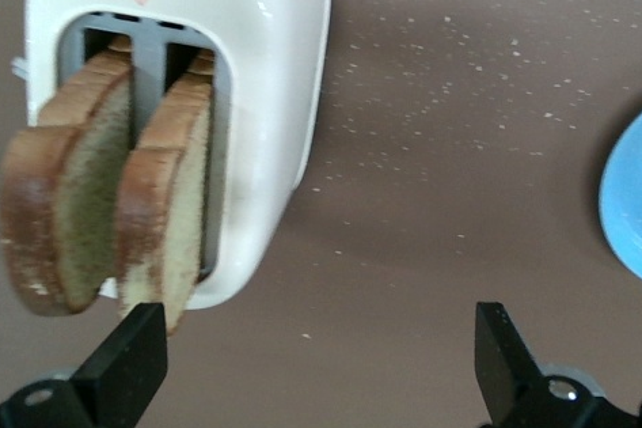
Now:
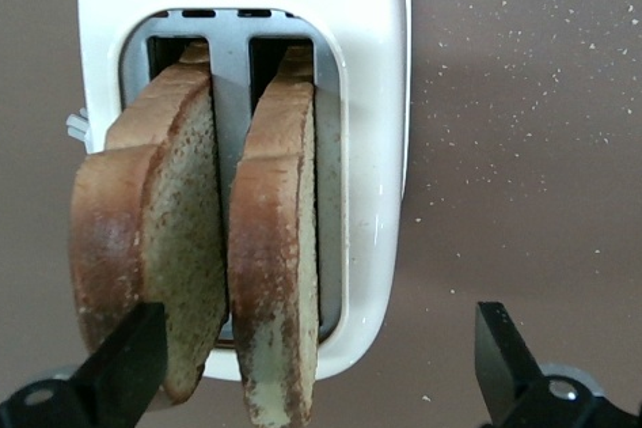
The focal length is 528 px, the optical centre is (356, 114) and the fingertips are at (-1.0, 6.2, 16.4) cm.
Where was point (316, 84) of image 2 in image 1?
[215, 87]
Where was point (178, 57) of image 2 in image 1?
[108, 44]
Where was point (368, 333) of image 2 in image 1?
[240, 279]
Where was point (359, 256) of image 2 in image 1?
[236, 221]
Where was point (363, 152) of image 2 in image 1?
[245, 144]
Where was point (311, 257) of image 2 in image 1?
[194, 218]
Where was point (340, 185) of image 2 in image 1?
[225, 166]
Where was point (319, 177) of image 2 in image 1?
[211, 157]
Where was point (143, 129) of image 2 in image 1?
[66, 113]
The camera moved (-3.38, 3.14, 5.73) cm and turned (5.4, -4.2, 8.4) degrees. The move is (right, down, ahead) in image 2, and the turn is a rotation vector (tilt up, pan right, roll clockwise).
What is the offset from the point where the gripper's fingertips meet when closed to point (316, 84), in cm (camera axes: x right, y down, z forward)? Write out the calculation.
In image 1: (215, 87)
Lens distortion: small
Corrected for the turn = (215, 87) rotated by (-5.4, 4.2, -8.4) degrees = (257, 154)
Parallax in y = 154 - 84 = 70 px
Pixels from centre = 154 - 114 = 40 px
Depth = (focal length * move down - pixels from centre * move ahead) / parallax = (528 * 3.14 - 40 * 5.73) / 70 = (1657.92 - 229.2) / 70 = 1428.72 / 70 = 20.4 cm
Right of the camera = (x - centre x) * depth / focal length = (316 - 356) * 20.4 / 528 = -1.5 cm
Down from the camera = (y - centre y) * depth / focal length = (84 - 114) * 20.4 / 528 = -1.2 cm
From the fingertips = (right, down, depth) - fingertips = (-1.5, -1.2, 20.4) - (-1.0, 6.2, 16.4) = (-0.5, -7.4, 4.0) cm
Would closing now pinch that exact spot? no
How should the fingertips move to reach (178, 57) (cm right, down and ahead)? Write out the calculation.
In image 1: (108, 44)
Lens distortion: small
Corrected for the turn = (108, 44) rotated by (-5.4, 4.2, -8.4) degrees = (151, 128)
Parallax in y = 128 - 57 = 71 px
Pixels from centre = 128 - 114 = 14 px
Depth = (focal length * move down - pixels from centre * move ahead) / parallax = (528 * 3.14 - 14 * 5.73) / 71 = (1657.92 - 80.22) / 71 = 1577.7 / 71 = 22.2 cm
Right of the camera = (x - centre x) * depth / focal length = (178 - 356) * 22.2 / 528 = -7.5 cm
Down from the camera = (y - centre y) * depth / focal length = (57 - 114) * 22.2 / 528 = -2.4 cm
From the fingertips = (right, down, depth) - fingertips = (-7.5, -2.4, 22.2) - (-1.0, 6.2, 16.4) = (-6.5, -8.6, 5.8) cm
Would closing now pinch that exact spot? no
